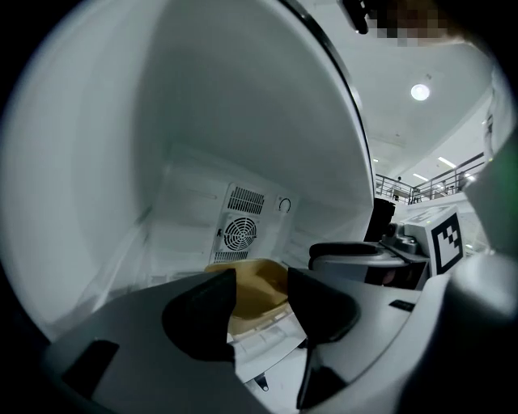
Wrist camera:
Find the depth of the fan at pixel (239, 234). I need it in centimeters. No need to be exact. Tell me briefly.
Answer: The fan at pixel (239, 234) lies at roughly 26 centimeters from the camera.
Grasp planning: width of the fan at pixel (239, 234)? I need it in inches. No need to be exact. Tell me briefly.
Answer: The real-world width of the fan at pixel (239, 234) is close to 3 inches.
